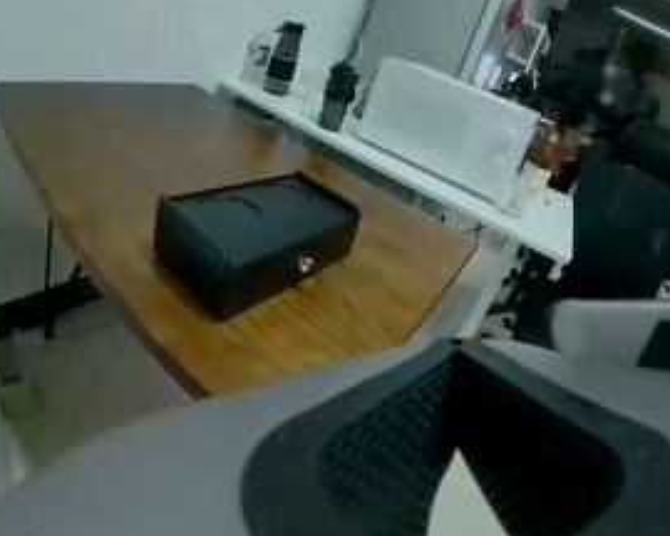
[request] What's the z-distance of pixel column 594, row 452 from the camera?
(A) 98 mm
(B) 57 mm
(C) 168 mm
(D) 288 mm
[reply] B
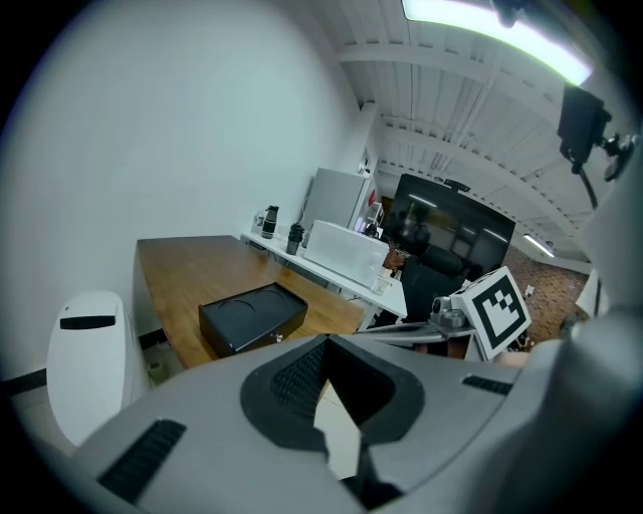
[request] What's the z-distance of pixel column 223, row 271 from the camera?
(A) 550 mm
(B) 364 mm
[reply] A
